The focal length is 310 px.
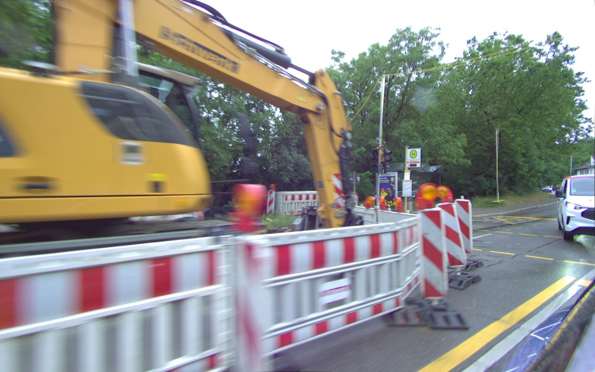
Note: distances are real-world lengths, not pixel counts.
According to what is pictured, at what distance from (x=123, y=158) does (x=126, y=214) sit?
47 centimetres

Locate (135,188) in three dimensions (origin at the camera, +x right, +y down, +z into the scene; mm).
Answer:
(-1386, 46, 2696)

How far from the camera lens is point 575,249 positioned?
25.0 ft

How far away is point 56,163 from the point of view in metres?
2.41

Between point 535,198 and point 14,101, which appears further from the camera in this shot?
point 535,198

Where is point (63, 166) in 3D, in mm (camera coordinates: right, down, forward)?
(-1818, -125, 2427)

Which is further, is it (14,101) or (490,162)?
(490,162)

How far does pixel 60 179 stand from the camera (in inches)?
95.0

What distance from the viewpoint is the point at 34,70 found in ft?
7.81

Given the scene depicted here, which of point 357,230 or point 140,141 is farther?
point 357,230

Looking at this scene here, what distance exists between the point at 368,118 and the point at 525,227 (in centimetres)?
1119

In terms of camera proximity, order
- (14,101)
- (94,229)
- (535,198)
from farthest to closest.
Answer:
(535,198), (94,229), (14,101)

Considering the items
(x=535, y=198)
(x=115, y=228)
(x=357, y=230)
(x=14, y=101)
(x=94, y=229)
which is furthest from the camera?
(x=535, y=198)

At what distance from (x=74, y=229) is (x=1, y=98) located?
134cm

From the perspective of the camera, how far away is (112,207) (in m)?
2.59

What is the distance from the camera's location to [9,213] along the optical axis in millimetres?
2258

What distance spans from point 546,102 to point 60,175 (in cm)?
3087

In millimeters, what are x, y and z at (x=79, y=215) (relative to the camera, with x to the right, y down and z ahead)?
(-1727, 255, 2481)

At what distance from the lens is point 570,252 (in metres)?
7.23

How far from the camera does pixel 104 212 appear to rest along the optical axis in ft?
8.37

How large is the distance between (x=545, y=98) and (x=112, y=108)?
32920mm

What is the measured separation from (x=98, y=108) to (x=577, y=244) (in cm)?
1094

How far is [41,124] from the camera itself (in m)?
2.36
